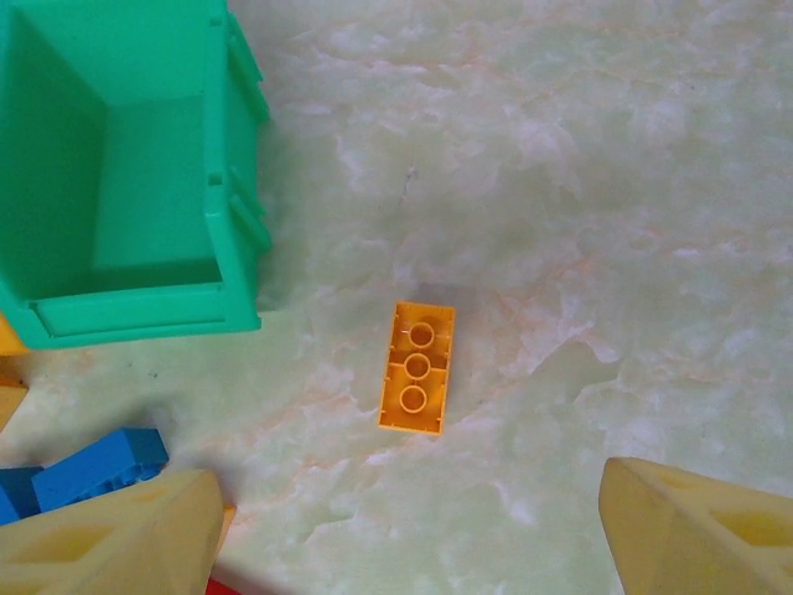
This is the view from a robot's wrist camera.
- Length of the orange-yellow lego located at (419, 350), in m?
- 0.063 m
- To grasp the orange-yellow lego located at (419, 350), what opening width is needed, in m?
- 0.030 m
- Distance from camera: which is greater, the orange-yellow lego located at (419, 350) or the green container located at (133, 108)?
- the green container
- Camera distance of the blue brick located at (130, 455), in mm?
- 228 mm
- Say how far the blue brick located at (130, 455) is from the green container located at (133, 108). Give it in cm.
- 22.4 cm
